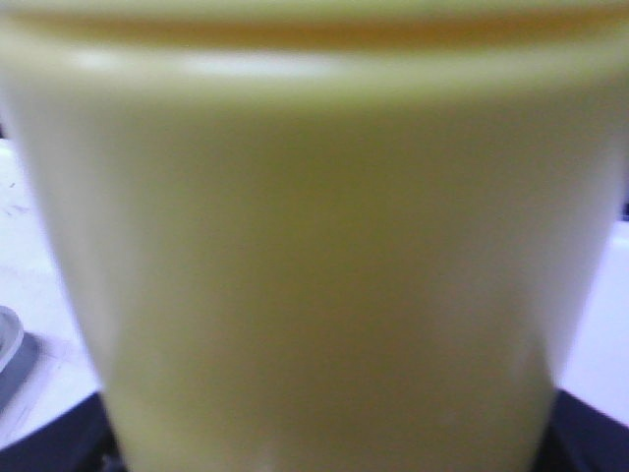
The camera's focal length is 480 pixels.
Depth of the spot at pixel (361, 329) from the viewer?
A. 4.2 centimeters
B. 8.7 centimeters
B
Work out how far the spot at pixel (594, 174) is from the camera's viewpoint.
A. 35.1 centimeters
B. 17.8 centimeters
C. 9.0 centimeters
B
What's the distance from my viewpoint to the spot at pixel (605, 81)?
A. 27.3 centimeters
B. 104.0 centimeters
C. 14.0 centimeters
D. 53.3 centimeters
C
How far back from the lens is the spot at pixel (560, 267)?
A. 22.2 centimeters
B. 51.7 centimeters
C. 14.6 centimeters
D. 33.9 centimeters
A
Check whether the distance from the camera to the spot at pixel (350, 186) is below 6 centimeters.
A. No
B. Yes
A
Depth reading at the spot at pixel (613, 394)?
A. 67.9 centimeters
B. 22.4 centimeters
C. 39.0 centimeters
B
